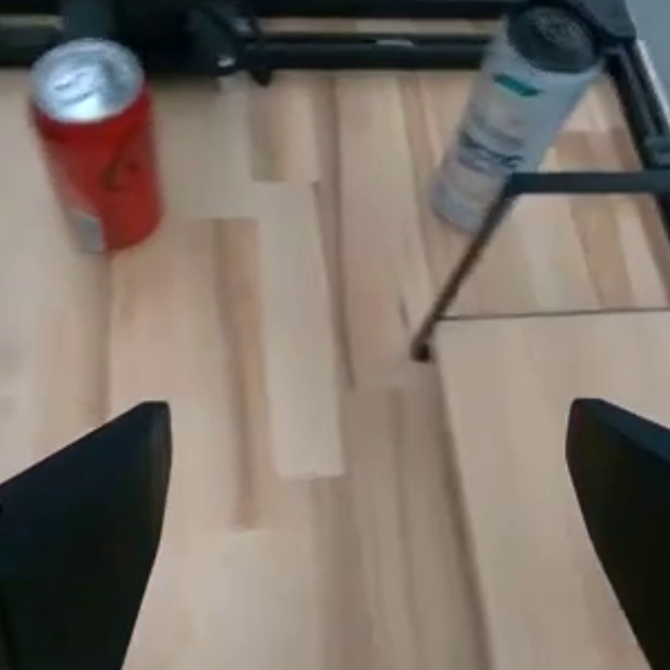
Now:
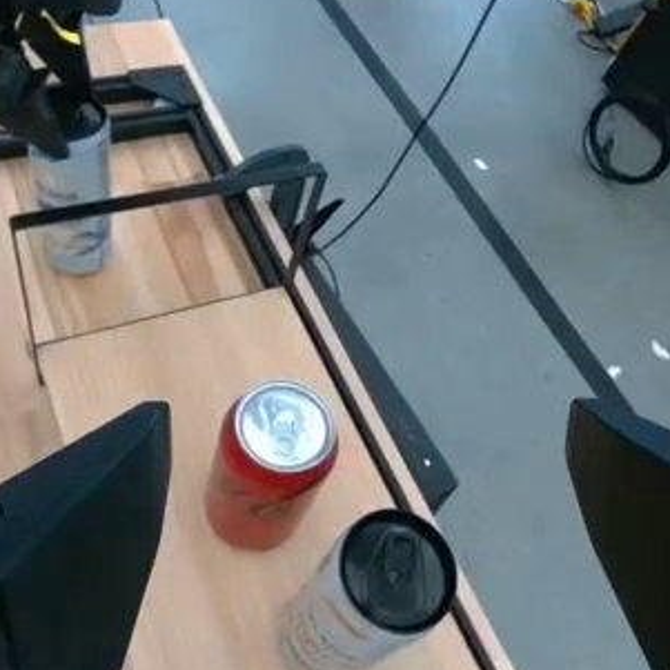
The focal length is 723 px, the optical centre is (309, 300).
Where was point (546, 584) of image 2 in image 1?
out of view
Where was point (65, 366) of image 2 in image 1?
[467, 351]
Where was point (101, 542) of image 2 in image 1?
on the gripper
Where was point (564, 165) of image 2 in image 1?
out of view
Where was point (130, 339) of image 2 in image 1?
[542, 337]
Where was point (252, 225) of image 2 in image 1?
out of view
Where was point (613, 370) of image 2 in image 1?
out of view
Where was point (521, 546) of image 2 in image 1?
out of view
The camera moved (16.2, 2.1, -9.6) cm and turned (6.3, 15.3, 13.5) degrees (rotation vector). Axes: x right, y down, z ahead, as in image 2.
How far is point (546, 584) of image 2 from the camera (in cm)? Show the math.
Match in image 1: out of view, so can't triangulate
Depth by eye ≈ 140.0 cm
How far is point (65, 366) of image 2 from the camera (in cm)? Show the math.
Match in image 1: (467, 351)
Lens distortion: small
With the camera's turn undone = (467, 351) rotated by (-6.3, -15.3, -13.5) degrees = (290, 414)
Shift in x = 290 - 65 = 225 px
Pixels from centre = 290 - 309 = -19 px
Depth = (focal length · move right - pixels from centre · move ahead) / shift = (723 · 16.2 - (-19) · (-9.6)) / 225 = (11712.6 - 182.4) / 225 = 11530.2 / 225 = 51.2 cm
